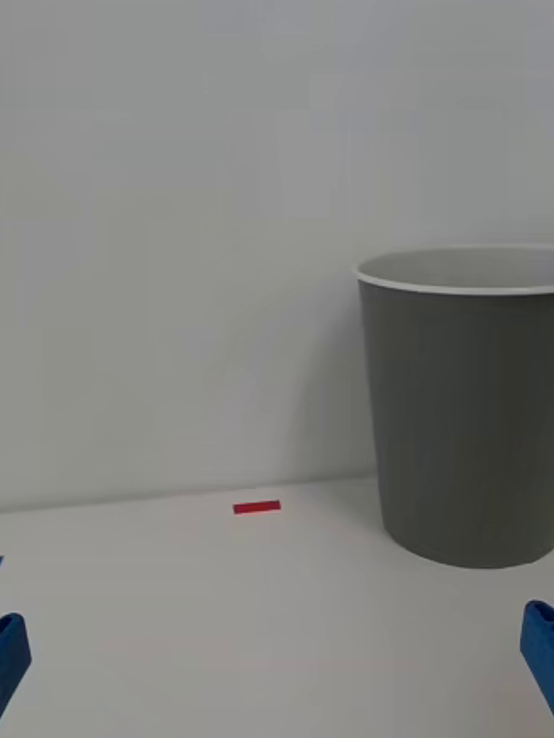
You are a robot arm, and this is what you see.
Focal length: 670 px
Question: Is point column 285, row 708 nearer to the camera than point column 144, row 153, or the other way round?
Answer: The closer one is point column 285, row 708.

Question: Is point column 155, row 168 nearer to the camera than point column 243, row 654, or the other way round?
Answer: The closer one is point column 243, row 654.

Question: Is point column 493, row 638 nearer to the camera than point column 72, row 195, or the other way round?
Answer: The closer one is point column 493, row 638.

